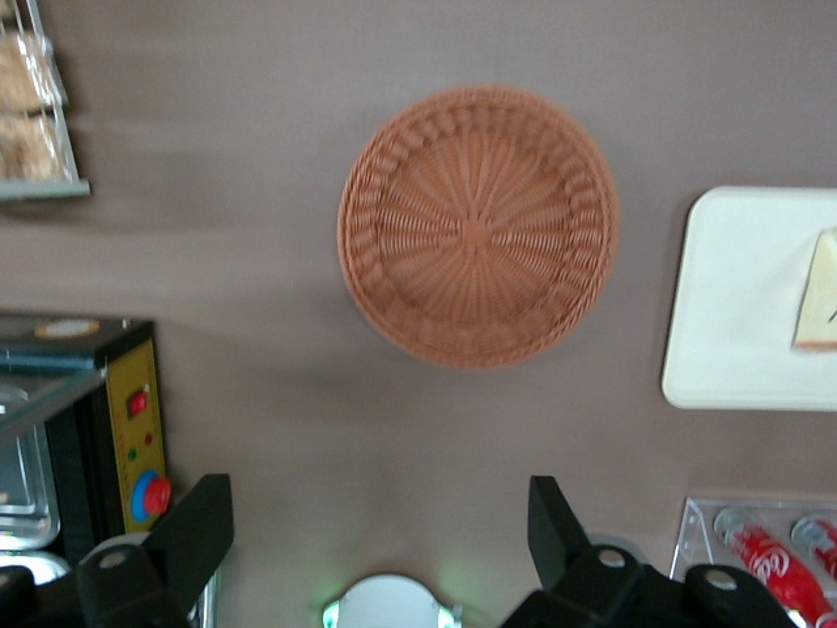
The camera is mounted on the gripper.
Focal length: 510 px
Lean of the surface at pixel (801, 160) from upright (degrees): 90
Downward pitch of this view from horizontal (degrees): 75
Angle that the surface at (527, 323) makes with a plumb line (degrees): 43
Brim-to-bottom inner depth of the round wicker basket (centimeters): 4.5
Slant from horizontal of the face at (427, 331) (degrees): 52
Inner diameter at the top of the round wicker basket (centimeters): 27.4
